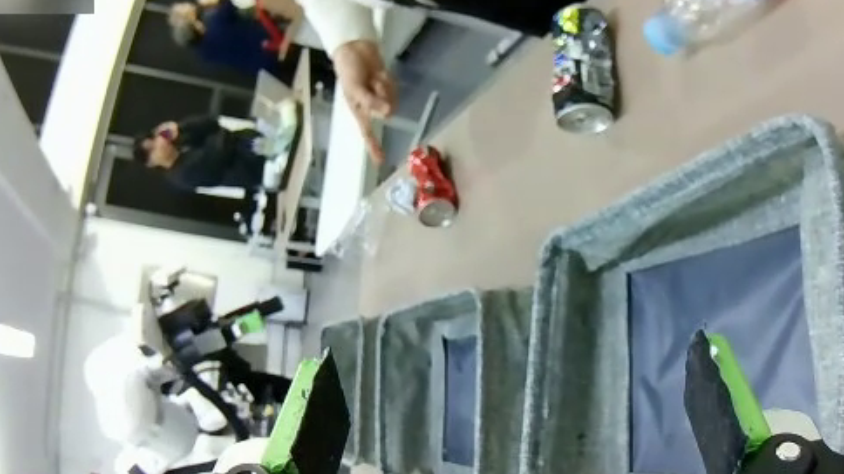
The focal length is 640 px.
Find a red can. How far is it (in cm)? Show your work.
Pixel: (436, 196)
Endpoints: (428, 147), (440, 227)
Apparent span = sqrt((440 - 428)^2 + (227 - 147)^2) = 81 px
Physical span ≈ 11.8 cm
Distance from the camera = focal length * physical span / apparent span = 640 * 11.8 / 81 = 93.2 cm
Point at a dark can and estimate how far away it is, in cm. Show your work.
Pixel: (585, 84)
Endpoints: (582, 5), (585, 133)
Apparent span = sqrt((585 - 582)^2 + (133 - 5)^2) = 128 px
Physical span ≈ 11.9 cm
Distance from the camera = focal length * physical span / apparent span = 640 * 11.9 / 128 = 59.5 cm
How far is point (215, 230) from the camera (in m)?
4.993
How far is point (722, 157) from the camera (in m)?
0.334
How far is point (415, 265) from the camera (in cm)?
96.8
